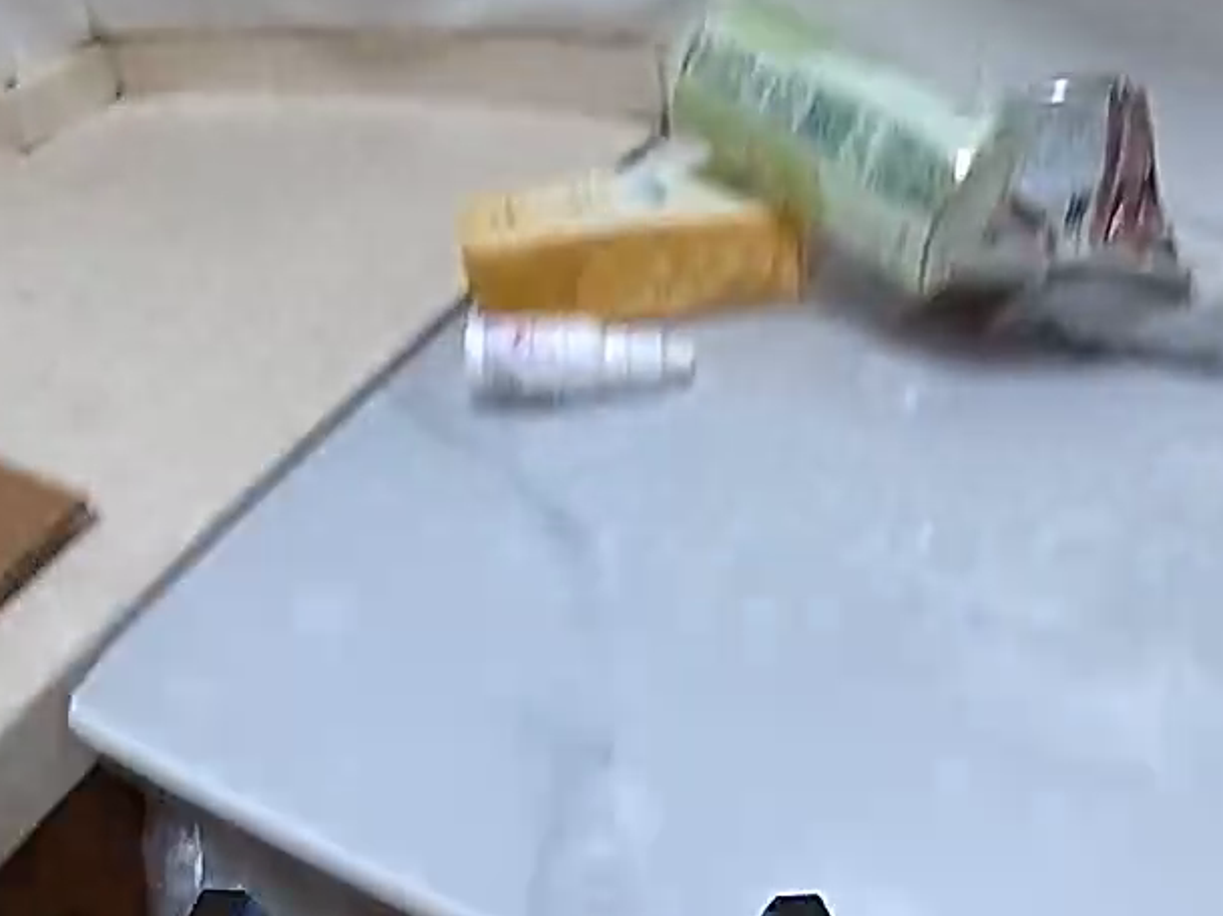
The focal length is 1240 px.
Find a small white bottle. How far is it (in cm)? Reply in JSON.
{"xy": [577, 356], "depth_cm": 38.5}
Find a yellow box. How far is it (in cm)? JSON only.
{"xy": [637, 246], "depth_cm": 39.1}
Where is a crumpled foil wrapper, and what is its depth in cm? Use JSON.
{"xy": [1079, 195], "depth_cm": 37.8}
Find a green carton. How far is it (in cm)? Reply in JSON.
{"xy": [828, 145], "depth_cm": 34.8}
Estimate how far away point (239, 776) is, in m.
0.303
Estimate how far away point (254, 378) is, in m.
0.432
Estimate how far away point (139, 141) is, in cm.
64.1
